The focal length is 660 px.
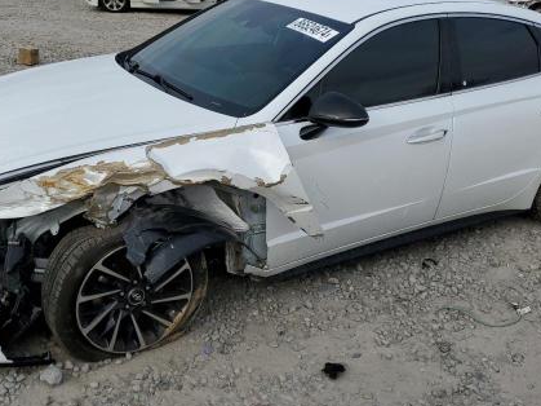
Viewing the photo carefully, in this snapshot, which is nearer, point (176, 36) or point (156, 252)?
point (156, 252)

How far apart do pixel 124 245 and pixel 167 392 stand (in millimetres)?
685

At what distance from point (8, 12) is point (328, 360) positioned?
12.7m

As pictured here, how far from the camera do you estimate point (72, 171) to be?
2719 millimetres

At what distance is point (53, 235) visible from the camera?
115 inches

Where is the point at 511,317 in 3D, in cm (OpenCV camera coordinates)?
(132, 62, 366)

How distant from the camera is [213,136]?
2.91 meters

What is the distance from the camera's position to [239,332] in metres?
3.37

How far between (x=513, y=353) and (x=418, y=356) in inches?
19.1

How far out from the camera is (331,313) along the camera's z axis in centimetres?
357

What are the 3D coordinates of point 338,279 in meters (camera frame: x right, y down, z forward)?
(0.40, 0.45, 3.87)

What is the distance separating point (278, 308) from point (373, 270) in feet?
2.37

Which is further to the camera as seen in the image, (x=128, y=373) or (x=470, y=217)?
(x=470, y=217)

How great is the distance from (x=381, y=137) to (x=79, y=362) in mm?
1834

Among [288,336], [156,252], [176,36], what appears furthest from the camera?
[176,36]

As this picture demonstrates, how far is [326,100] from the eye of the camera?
303cm

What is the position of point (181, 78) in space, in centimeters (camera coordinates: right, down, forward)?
(-49, -68, 354)

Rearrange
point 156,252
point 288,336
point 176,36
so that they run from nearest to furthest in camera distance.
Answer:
point 156,252 → point 288,336 → point 176,36

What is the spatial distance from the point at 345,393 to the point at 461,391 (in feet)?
1.78

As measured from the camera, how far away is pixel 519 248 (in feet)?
14.3

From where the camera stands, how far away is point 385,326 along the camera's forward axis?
11.5 ft

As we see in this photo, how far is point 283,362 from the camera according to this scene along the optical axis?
125 inches
